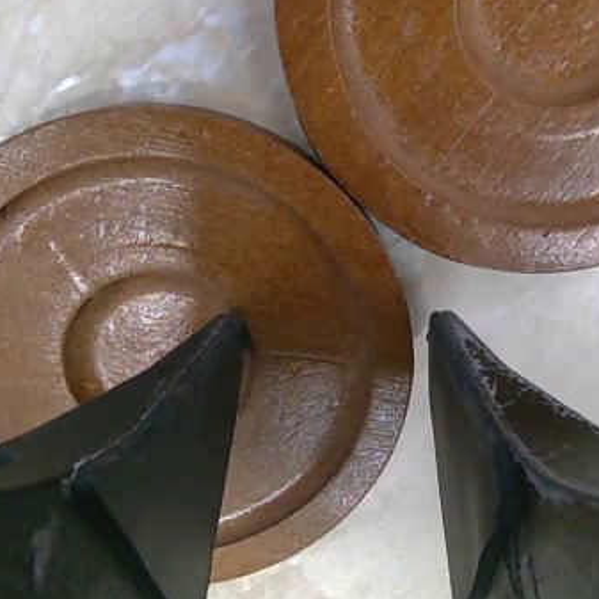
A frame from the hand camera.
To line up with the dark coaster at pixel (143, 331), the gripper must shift left.
